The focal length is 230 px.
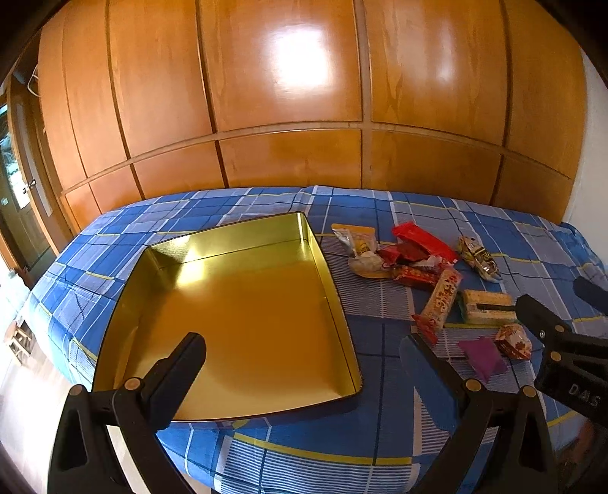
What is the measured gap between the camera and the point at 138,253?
413mm

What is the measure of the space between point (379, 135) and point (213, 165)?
0.45 metres

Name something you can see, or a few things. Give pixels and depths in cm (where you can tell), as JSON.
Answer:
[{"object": "purple pouch", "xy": [483, 357], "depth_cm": 16.8}, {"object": "doorway", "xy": [15, 198]}, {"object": "shallow gold tin tray", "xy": [334, 304]}, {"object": "pale floor", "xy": [23, 398]}, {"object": "cracker pack", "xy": [486, 306], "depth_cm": 22.8}, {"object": "long biscuit roll", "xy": [441, 300], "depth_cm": 23.3}]

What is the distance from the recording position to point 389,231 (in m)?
0.39

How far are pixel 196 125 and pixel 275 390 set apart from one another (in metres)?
0.64

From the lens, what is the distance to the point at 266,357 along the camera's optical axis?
23.3 centimetres

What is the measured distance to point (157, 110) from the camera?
1.557 ft

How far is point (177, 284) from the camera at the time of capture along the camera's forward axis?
331mm

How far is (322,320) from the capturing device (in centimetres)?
26.1

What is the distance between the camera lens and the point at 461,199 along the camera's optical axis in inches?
19.87

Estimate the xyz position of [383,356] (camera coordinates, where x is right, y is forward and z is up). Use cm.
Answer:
(8.4, 21.8, -9.4)

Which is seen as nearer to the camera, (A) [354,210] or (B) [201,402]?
(B) [201,402]

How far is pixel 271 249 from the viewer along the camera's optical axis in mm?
368

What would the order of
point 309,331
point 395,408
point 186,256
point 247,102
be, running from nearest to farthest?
point 395,408
point 309,331
point 186,256
point 247,102

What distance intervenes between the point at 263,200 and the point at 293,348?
367 mm

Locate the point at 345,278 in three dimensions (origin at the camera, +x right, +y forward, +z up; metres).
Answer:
(0.058, 0.309, -0.018)

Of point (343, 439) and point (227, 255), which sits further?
point (227, 255)

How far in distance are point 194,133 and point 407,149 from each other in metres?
0.56
